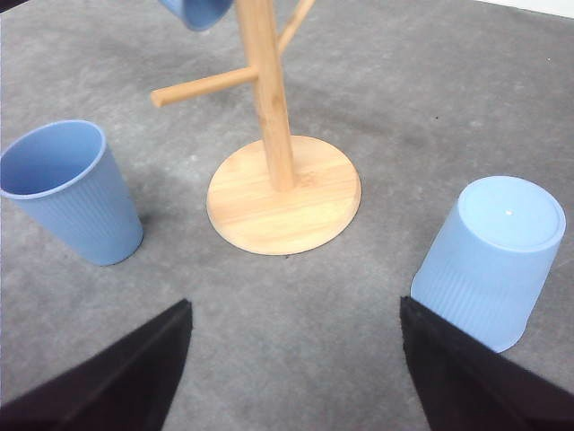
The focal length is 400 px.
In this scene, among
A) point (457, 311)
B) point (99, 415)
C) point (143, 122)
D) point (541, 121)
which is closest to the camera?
point (99, 415)

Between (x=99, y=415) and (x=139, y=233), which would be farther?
(x=139, y=233)

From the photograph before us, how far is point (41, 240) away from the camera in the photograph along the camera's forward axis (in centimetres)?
39.2

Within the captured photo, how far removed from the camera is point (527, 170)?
392 mm

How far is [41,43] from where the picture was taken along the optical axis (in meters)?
0.661

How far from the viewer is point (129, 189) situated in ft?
1.395

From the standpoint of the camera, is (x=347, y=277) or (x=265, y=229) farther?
(x=265, y=229)

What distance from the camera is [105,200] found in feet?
1.031

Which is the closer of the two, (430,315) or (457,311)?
(430,315)

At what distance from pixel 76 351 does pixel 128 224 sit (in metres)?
0.107

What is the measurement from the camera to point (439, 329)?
10.2 centimetres

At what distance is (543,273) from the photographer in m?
0.236

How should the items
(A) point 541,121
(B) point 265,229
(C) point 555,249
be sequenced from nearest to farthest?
(C) point 555,249
(B) point 265,229
(A) point 541,121

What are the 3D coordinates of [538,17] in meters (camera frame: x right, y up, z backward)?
(0.343, 0.277, -0.570)

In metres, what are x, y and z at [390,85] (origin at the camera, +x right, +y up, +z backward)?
(0.118, 0.158, -0.500)

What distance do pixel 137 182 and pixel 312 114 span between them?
211 mm

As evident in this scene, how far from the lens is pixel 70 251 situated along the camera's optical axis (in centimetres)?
38.0

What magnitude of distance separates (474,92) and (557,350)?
308 mm

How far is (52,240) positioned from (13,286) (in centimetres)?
5.3

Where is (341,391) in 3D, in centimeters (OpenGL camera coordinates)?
(3.2, -12.2, -28.1)

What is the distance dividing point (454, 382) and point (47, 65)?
0.712m

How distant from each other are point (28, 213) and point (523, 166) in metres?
0.430

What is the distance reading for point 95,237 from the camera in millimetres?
329
